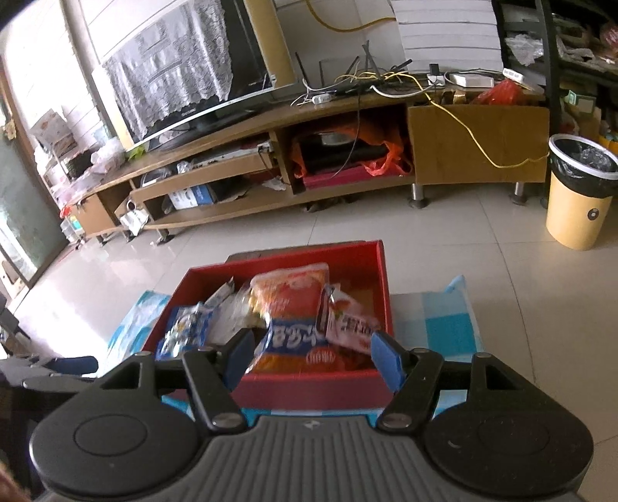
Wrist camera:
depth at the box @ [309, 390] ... 9.2 in
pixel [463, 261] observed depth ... 27.5 in
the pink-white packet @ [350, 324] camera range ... 11.2 in
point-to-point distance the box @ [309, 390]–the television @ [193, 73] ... 44.3 in
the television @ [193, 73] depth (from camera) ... 33.1 in
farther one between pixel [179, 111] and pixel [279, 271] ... Pixel [179, 111]
